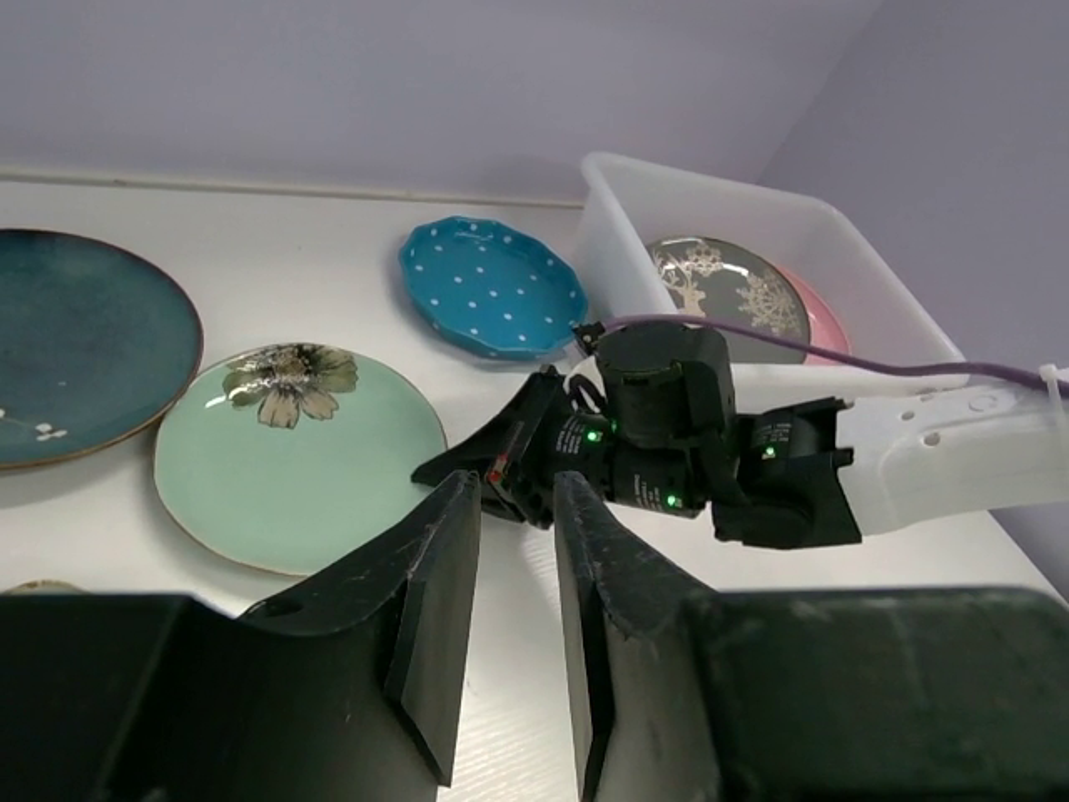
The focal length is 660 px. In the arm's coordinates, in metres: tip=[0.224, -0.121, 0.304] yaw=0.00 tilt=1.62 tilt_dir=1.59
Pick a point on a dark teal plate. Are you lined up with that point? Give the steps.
Dark teal plate: pixel (102, 338)
Going straight down, the gripper lands at: (341, 777)
Offset right in the picture ~ -0.220 m
Offset up in the picture ~ 0.258 m
Picture right, in the arm's axes = (cos(yaw), sin(yaw)) = (cos(0.00), sin(0.00)) = (1.000, 0.000)
Picture up, in the arm's axes = (-sin(yaw), cos(yaw)) = (0.000, 1.000)
Move = offset right * picture right + offset up * picture up = -0.220 * (1.000, 0.000) + 0.258 * (0.000, 1.000) = (-0.220, 0.258) m
Target = tip + move = (0.224, -0.121) + (-0.220, 0.258) = (0.004, 0.137) m
Length of the move = sqrt((-0.220)**2 + 0.258**2) = 0.339 m
Lined up (within 0.02 m)? 0.339 >= 0.02, so no
